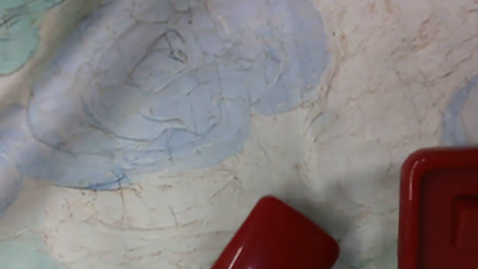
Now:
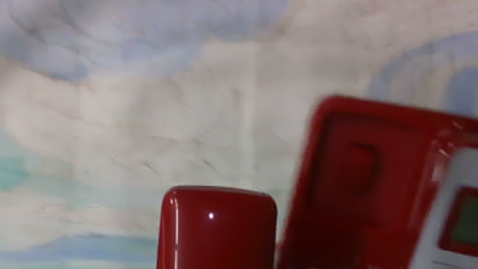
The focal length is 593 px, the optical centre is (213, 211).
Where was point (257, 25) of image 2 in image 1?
[303, 87]
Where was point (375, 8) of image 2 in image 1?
[428, 41]
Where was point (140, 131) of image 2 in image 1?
[200, 228]
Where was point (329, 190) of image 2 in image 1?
[441, 254]
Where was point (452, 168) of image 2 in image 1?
out of view
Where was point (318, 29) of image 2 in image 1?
[370, 77]
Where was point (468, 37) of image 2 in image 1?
out of view
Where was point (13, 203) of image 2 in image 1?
out of view
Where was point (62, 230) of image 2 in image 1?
out of view
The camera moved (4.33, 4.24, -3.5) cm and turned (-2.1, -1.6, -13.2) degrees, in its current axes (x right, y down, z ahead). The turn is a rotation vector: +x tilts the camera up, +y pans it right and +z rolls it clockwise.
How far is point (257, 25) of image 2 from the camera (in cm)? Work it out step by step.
Match in image 1: (303, 87)
Lens distortion: small
Corrected for the turn = (303, 87) rotated by (2.1, 1.6, 13.2) degrees = (349, 90)
Disparity in x = 349 - 257 = 92 px
Pixels from centre = 349 - 213 = 136 px
Depth = (focal length · move right - pixels from centre · move ahead) / disparity = (593 · 4.33 - 136 · (-3.5)) / 92 = (2567.69 - (-476)) / 92 = 3043.69 / 92 = 33.1 cm
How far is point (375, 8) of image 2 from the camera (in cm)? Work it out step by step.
Match in image 1: (428, 41)
Lens distortion: small
Corrected for the turn = (428, 41) rotated by (2.1, 1.6, 13.2) degrees = (486, 72)
Disparity in x = 486 - 375 = 111 px
Pixels from centre = 486 - 213 = 273 px
Depth = (focal length · move right - pixels from centre · move ahead) / disparity = (593 · 4.33 - 273 · (-3.5)) / 111 = (2567.69 - (-955.5)) / 111 = 3523.19 / 111 = 31.7 cm
